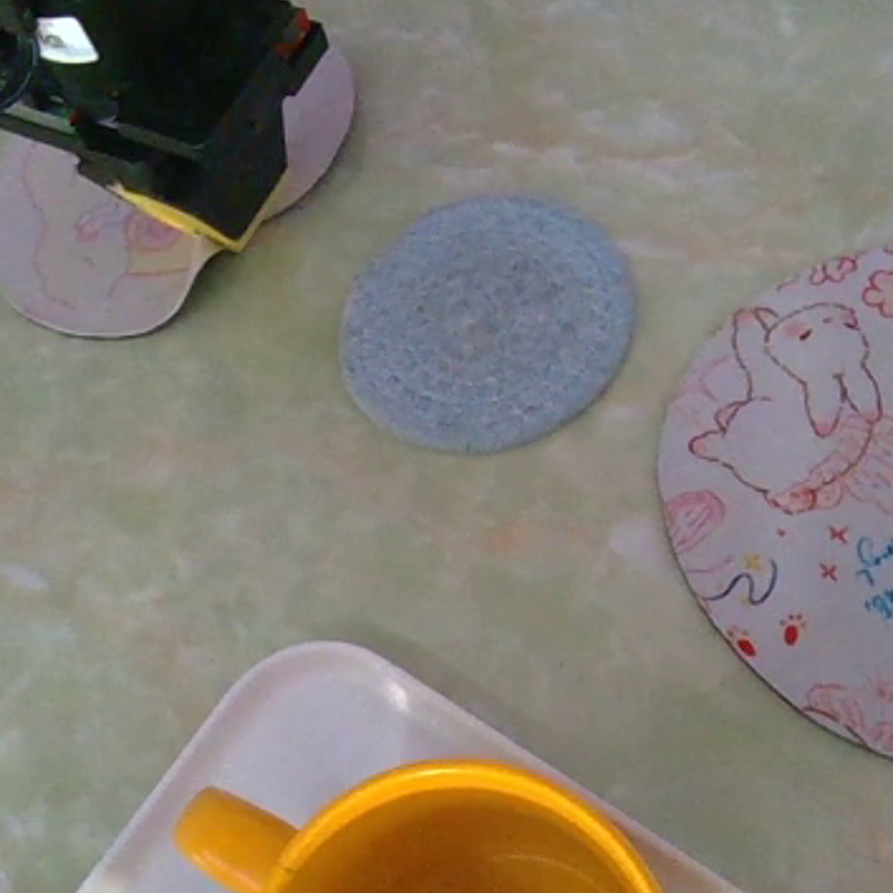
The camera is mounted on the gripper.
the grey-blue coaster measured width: 11 cm
